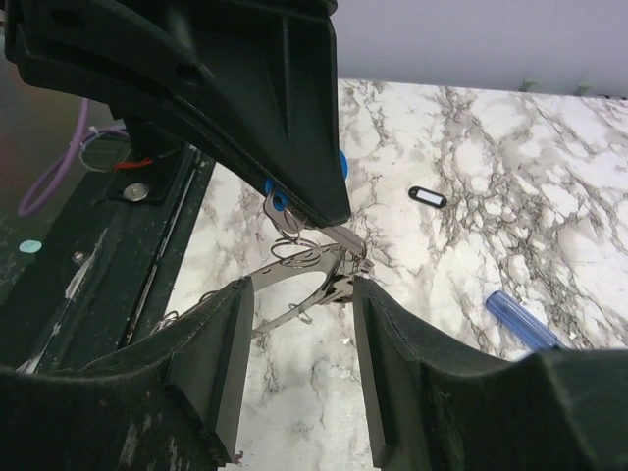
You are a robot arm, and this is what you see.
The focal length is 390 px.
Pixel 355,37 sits 66.7 cm from the camera.
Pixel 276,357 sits 34.7 cm from the camera.
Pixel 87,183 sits 47.5 cm from the camera.
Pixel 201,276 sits 39.9 cm from the camera.
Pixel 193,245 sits 42.4 cm from the camera.
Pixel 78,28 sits 10.3 cm from the camera.
